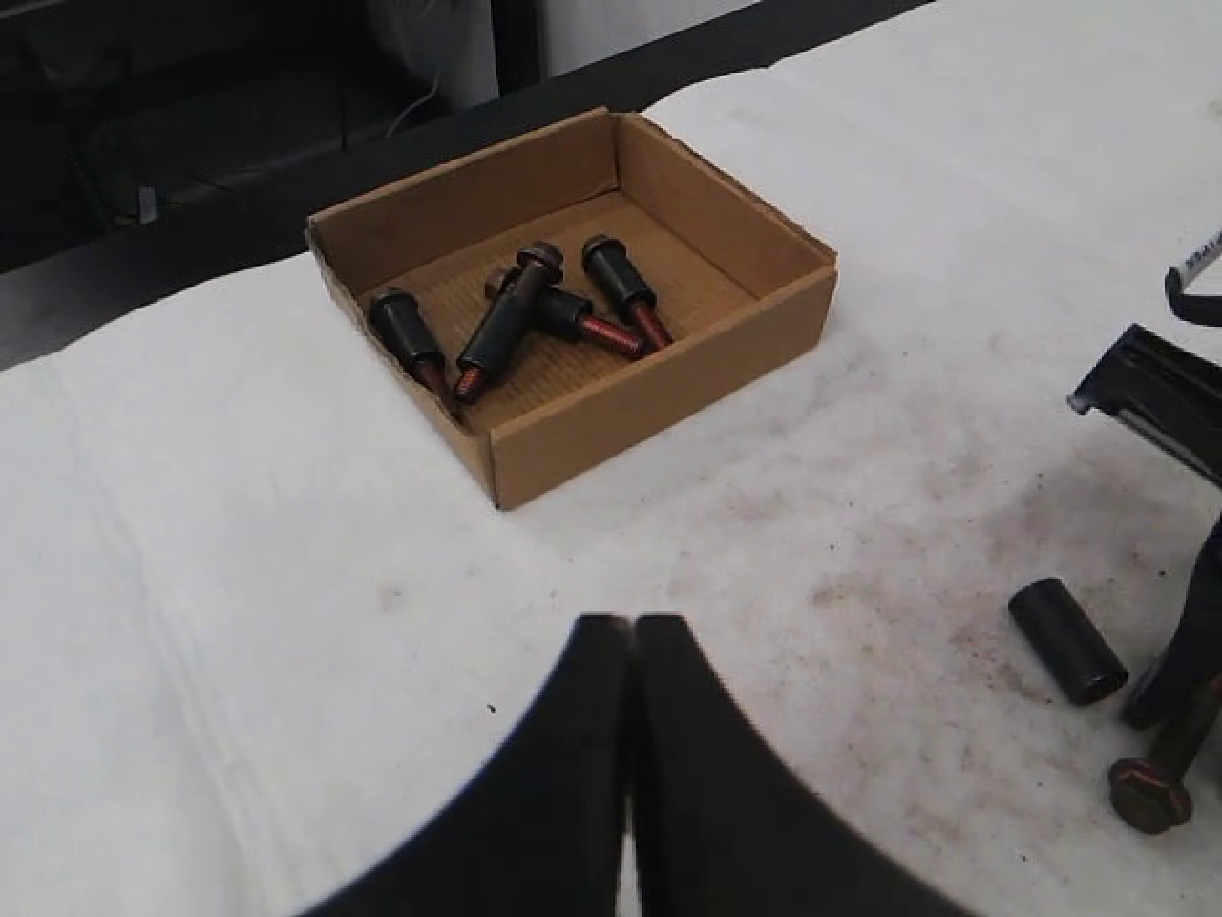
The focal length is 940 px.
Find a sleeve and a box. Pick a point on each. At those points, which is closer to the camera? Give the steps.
Sleeve: pixel (1068, 640), depth ≈ 27.3 cm
Box: pixel (669, 384), depth ≈ 33.5 cm
Comparison: 27.3 < 33.5
Answer: sleeve
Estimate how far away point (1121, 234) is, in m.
0.43
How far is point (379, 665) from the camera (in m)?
0.29
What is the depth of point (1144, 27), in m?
0.57
